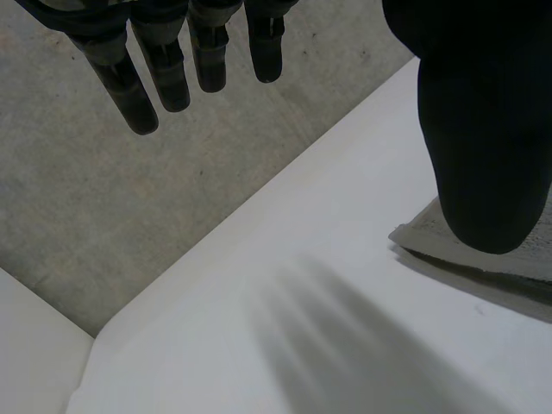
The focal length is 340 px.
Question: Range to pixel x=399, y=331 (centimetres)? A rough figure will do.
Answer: Its depth is about 23 centimetres.

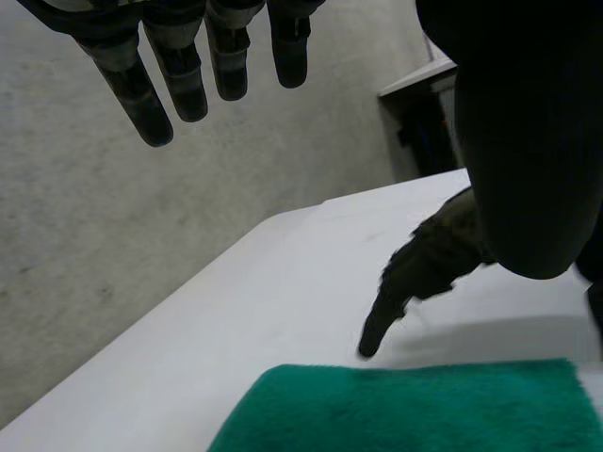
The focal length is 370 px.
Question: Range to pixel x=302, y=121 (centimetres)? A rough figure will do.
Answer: Its depth is about 115 centimetres.

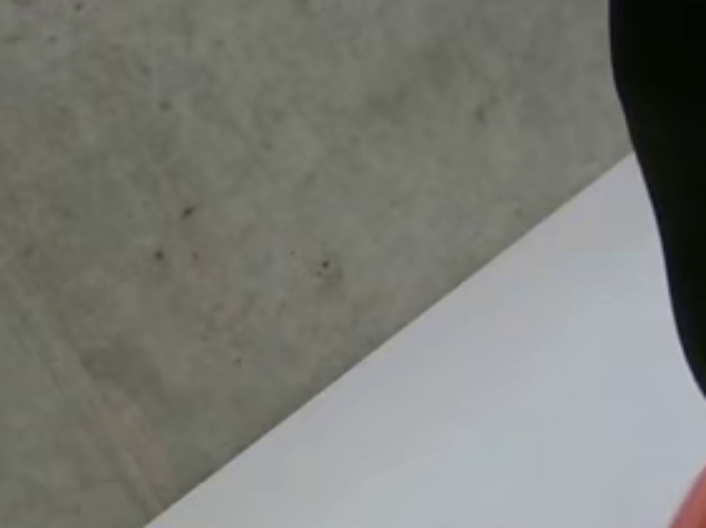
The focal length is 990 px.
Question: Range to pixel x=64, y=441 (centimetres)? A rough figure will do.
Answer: Its depth is about 64 centimetres.

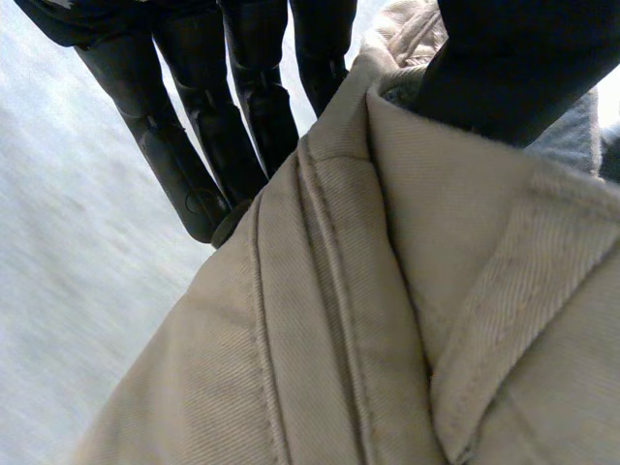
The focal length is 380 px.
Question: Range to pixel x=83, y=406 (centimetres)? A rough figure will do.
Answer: Its depth is about 47 centimetres.

